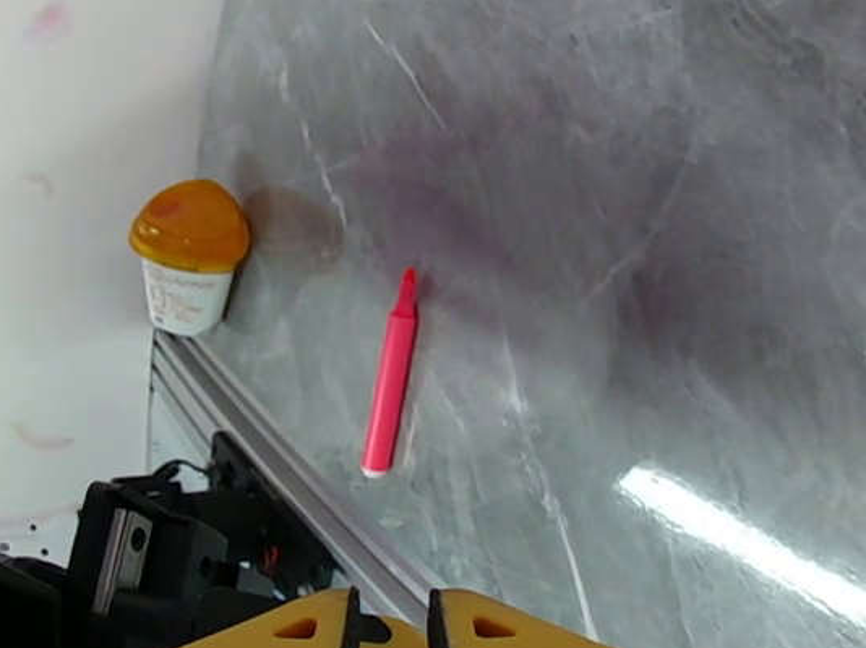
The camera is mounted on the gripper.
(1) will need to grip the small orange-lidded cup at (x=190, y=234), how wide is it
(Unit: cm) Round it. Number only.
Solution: 9
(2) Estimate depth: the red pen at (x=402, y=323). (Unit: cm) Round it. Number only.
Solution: 37
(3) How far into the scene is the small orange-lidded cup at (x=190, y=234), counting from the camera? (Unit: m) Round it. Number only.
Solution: 0.51
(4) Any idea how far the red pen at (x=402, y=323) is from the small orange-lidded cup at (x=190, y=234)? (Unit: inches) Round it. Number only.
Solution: 8
